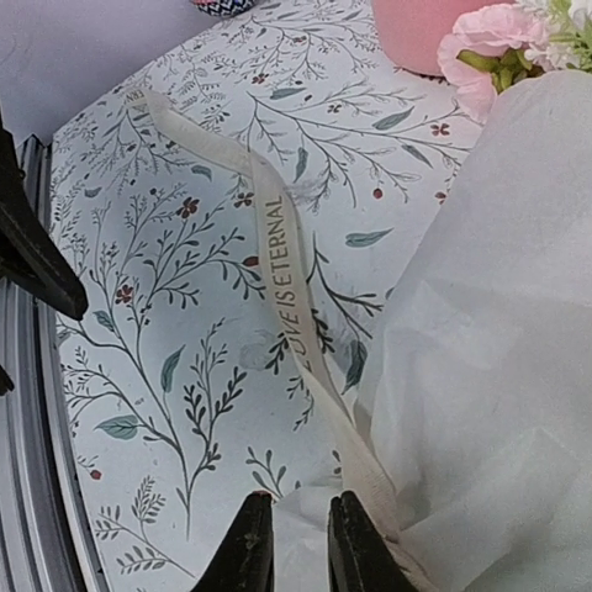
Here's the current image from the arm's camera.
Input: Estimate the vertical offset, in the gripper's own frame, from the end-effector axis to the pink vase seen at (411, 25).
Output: Up by 15.2 cm
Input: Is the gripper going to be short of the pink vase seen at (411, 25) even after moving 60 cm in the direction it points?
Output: No
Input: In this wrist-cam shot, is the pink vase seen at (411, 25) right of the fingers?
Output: Yes
